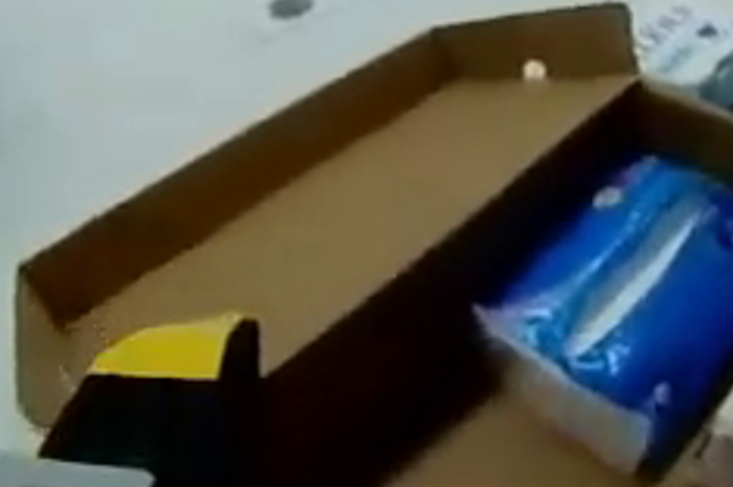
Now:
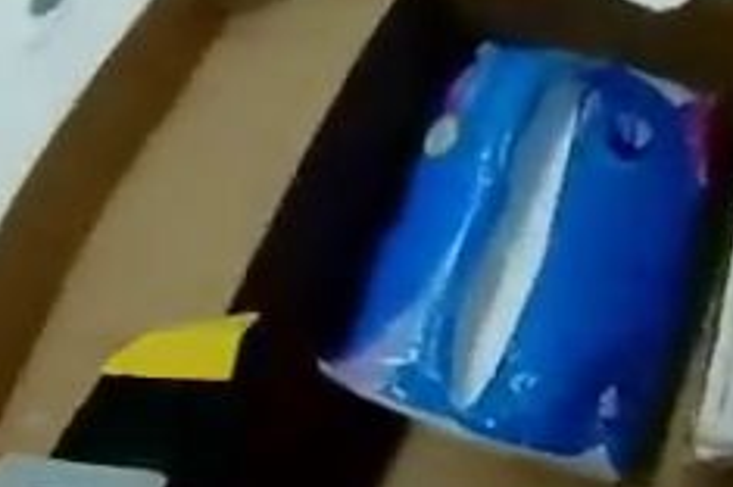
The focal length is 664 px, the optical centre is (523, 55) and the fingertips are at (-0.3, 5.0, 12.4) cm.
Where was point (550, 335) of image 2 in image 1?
[643, 331]
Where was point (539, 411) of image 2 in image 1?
[620, 373]
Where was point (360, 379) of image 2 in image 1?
[502, 323]
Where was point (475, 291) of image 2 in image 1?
[601, 293]
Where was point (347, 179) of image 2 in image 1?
[527, 207]
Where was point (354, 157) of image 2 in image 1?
[535, 196]
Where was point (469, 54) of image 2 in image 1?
[637, 158]
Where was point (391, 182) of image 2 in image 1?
[563, 215]
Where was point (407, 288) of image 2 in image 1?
[558, 275]
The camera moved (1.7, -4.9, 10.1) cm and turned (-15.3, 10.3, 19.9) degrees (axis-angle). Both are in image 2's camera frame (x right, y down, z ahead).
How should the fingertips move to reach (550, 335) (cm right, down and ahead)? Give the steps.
In image 1: (643, 331)
Lens distortion: noticeable, but triangulation still works here
Corrected for the turn = (643, 331) rotated by (15.3, -10.3, -19.9) degrees = (570, 107)
Disparity in y = 107 - 335 = -228 px
Pixels from centre = 107 - 55 = 52 px
Depth = (focal length × move down - pixels from centre × move ahead) / disparity = (664 × (-4.9) - 52 × 10.1) / (-228) = (-3253.6 - 525.2) / (-228) = -3778.8 / (-228) = 16.6 cm
Right of the camera ≈ 0.7 cm
Down from the camera ≈ 7.5 cm
From the fingertips = (right, down, depth) - fingertips = (0.7, 7.5, 16.6) - (-0.3, 5.0, 12.4) = (1.0, 2.5, 4.2) cm
If I closed now, would that point be between the fingertips? no
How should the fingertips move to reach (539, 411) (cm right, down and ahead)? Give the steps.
In image 1: (620, 373)
Lens distortion: noticeable, but triangulation still works here
Corrected for the turn = (620, 373) rotated by (15.3, -10.3, -19.9) degrees = (562, 148)
Disparity in y = 148 - 411 = -263 px
Pixels from centre = 148 - 55 = 93 px
Depth = (focal length × move down - pixels from centre × move ahead) / disparity = (664 × (-4.9) - 93 × 10.1) / (-263) = (-3253.6 - 939.3) / (-263) = -4192.9 / (-263) = 15.9 cm
Right of the camera ≈ 0.4 cm
Down from the camera ≈ 9.5 cm
From the fingertips = (right, down, depth) - fingertips = (0.4, 9.5, 15.9) - (-0.3, 5.0, 12.4) = (0.7, 4.5, 3.5) cm
If I closed now, would that point be between the fingertips? no
